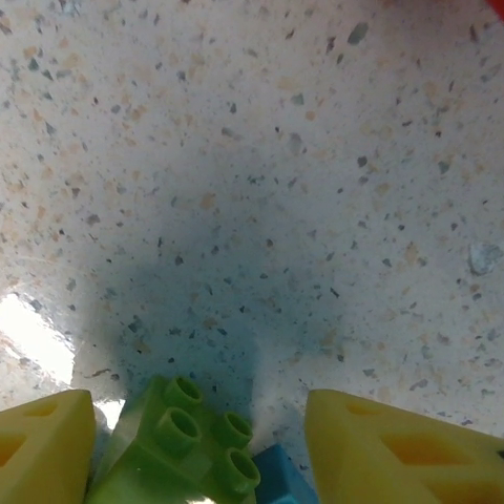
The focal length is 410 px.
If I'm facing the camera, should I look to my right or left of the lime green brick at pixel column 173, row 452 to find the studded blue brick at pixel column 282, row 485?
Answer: left
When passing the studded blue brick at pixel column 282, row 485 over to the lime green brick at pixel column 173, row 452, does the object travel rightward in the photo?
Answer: no
